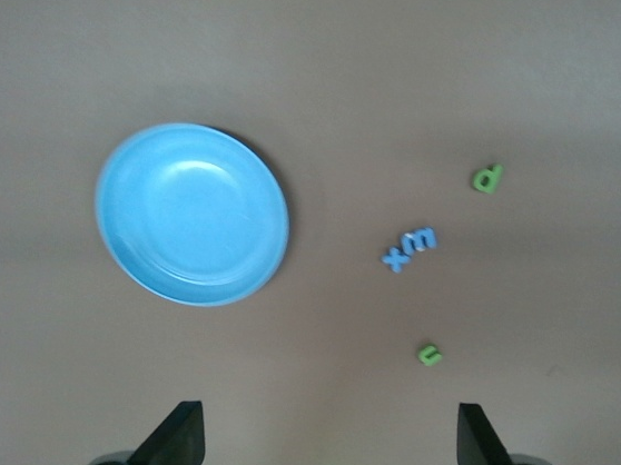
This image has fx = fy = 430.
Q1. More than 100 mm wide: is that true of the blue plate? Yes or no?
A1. Yes.

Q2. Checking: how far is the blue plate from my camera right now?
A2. About 476 mm.

